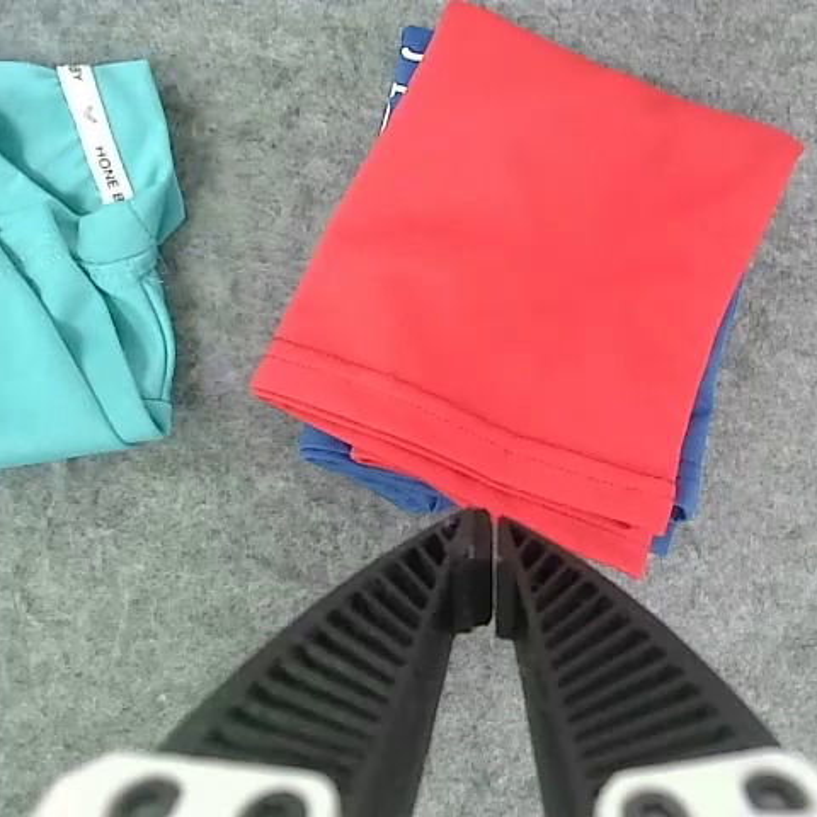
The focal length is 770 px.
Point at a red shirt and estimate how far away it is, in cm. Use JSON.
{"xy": [533, 290], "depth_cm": 25.1}
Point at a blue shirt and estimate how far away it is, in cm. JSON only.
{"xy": [371, 474], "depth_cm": 26.3}
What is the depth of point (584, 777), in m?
0.081
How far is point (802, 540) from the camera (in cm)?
32.9
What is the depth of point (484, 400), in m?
0.242
